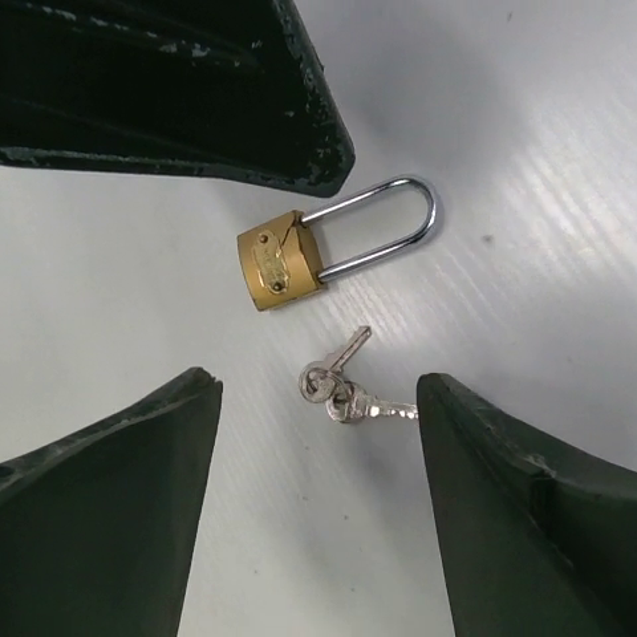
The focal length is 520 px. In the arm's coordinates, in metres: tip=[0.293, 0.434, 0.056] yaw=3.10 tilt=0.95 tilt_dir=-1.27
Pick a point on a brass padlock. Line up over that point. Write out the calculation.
Brass padlock: pixel (280, 263)
Where the gripper would land: (363, 368)
Gap right in the picture ≈ -0.028 m
Gap up in the picture ≈ 0.037 m
Picture right, in the arm's axes = (cos(yaw), sin(yaw)) = (cos(3.10), sin(3.10)) = (-0.999, 0.042)
Picture up, in the arm's axes = (-sin(yaw), cos(yaw)) = (-0.042, -0.999)
Move = gap right · picture right + gap up · picture up = -0.028 · (-0.999, 0.042) + 0.037 · (-0.042, -0.999) = (0.026, -0.038) m
Target = tip + move = (0.293, 0.434) + (0.026, -0.038) = (0.319, 0.396) m
Distance to move = √(0.026² + (-0.038)²) = 0.046 m
Lined up to begin with (within 0.02 m)? 0.046 ≥ 0.02, so no
